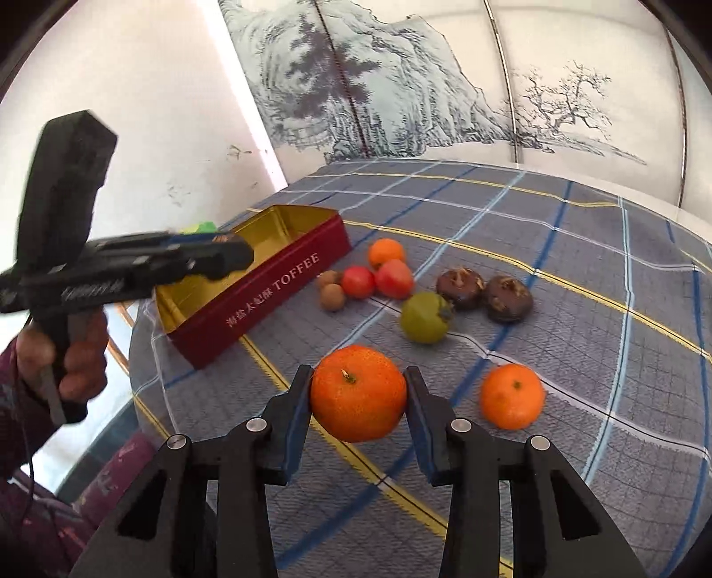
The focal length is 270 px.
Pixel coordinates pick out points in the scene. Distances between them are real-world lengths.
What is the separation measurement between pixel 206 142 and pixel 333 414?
125.7 cm

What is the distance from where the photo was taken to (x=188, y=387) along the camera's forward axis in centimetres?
22.1

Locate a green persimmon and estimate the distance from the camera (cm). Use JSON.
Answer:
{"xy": [425, 318], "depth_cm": 18.2}

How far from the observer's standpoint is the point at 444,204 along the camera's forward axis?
373mm

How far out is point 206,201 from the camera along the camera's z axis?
1003 millimetres

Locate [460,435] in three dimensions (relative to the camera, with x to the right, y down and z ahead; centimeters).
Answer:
(3.1, 4.1, 7.2)

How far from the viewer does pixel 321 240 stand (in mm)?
294

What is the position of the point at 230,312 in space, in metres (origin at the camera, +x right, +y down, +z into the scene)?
(-0.122, 0.011, 0.245)

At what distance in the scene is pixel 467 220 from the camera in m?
0.320

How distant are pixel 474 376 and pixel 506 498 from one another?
84mm

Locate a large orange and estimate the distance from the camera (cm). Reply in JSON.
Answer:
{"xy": [358, 394], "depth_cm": 9.7}

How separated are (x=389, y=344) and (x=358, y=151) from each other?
2.808 ft

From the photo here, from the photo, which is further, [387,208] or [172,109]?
[172,109]

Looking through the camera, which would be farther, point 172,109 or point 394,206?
point 172,109

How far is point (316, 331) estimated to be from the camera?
0.240 m

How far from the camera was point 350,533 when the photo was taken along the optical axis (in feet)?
0.359

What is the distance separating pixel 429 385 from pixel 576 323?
0.132m

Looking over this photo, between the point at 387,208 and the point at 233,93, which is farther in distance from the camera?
the point at 233,93

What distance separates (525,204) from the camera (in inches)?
12.78
